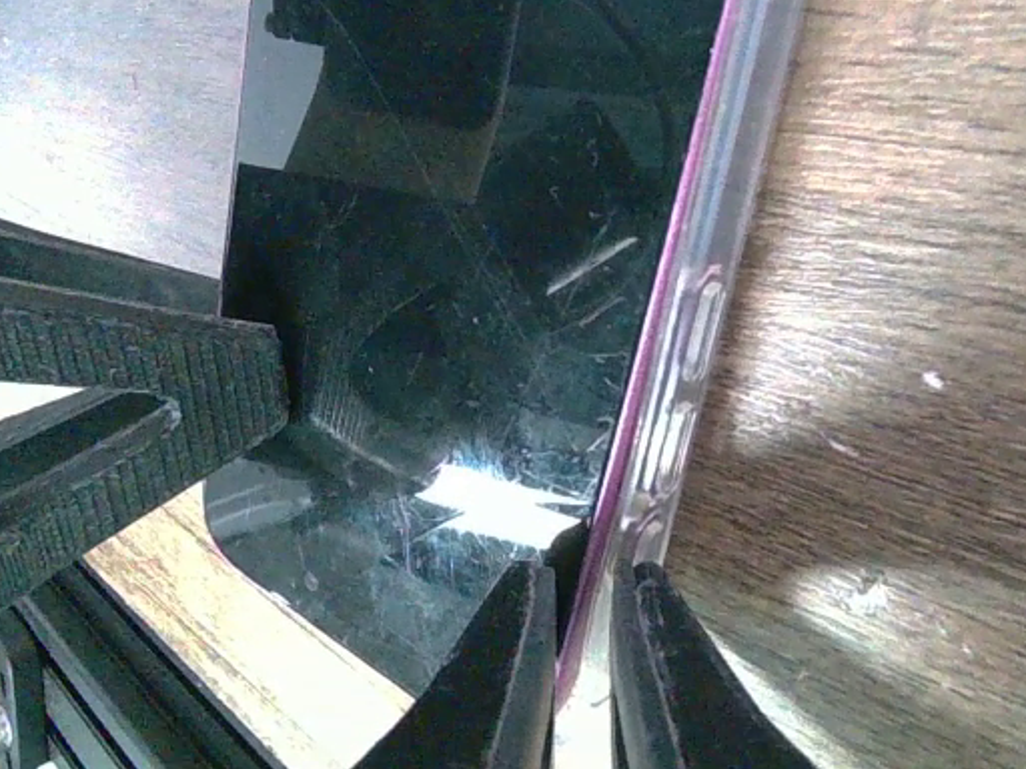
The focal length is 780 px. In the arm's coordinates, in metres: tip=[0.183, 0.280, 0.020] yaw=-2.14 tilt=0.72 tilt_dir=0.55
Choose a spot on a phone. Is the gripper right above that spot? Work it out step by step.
Phone: at (487, 73)
Spot straight below the gripper: (584, 610)
Offset right in the image ≈ -0.014 m
Offset up in the image ≈ 0.065 m
Image right, in the arm's axes = (cos(yaw), sin(yaw)) = (cos(-2.14), sin(-2.14)) = (-0.539, -0.842)
Image up, in the arm's axes = (-sin(yaw), cos(yaw)) = (0.842, -0.539)
Move = offset right * image right + offset up * image up = -0.014 * (-0.539, -0.842) + 0.065 * (0.842, -0.539) = (0.062, -0.023) m
Goal = tip + move = (0.183, 0.280) + (0.062, -0.023) = (0.245, 0.257) m
Length of the move = sqrt(0.062^2 + (-0.023)^2) = 0.066 m
Lined up (within 0.02 m)? 0.066 >= 0.02, so no
